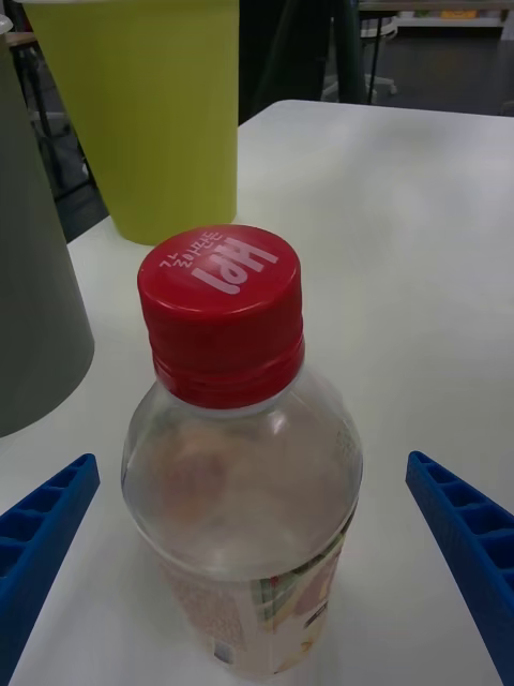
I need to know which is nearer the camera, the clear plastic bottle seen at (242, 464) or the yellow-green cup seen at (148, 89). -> The clear plastic bottle.
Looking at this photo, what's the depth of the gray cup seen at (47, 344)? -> 30.1 cm.
